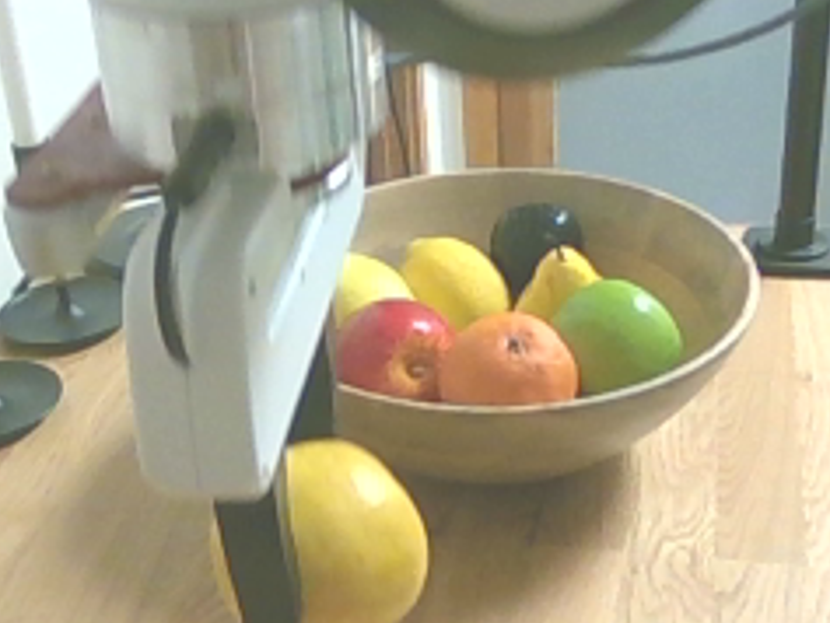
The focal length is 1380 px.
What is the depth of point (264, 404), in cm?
39.2
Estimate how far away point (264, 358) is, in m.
0.391
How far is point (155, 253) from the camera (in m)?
0.354
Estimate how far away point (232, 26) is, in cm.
38.1
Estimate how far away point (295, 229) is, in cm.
44.1
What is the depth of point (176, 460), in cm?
38.8
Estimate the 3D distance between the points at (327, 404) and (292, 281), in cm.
11.6
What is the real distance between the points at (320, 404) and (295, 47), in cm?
18.1
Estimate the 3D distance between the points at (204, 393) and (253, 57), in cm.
9.5
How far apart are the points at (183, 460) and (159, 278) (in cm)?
5.9
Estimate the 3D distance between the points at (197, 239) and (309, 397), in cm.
17.1
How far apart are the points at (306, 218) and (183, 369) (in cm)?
9.9
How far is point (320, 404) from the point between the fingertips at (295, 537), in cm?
5.2
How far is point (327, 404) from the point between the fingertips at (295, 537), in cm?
5.2
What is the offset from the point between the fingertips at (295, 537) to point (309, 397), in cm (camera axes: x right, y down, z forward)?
0.5, -5.3, 0.6
